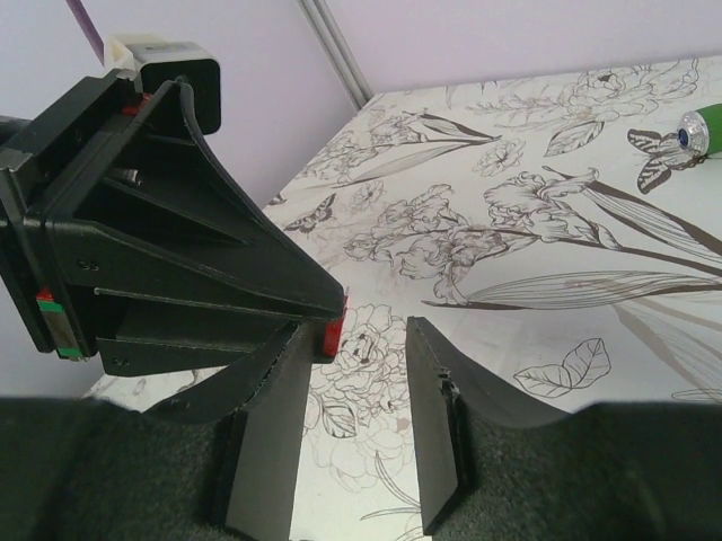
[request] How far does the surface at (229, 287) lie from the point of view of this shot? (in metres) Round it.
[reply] The depth is 0.13 metres.
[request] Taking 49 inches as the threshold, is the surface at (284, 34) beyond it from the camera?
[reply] no
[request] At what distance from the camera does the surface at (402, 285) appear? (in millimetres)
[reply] I'd estimate 444 millimetres.
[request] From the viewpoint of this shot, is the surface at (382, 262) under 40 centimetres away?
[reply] no
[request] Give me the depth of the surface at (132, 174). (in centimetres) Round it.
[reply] I'd say 14 centimetres.
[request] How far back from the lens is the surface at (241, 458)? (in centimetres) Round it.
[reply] The camera is 6 centimetres from the surface at (241, 458).
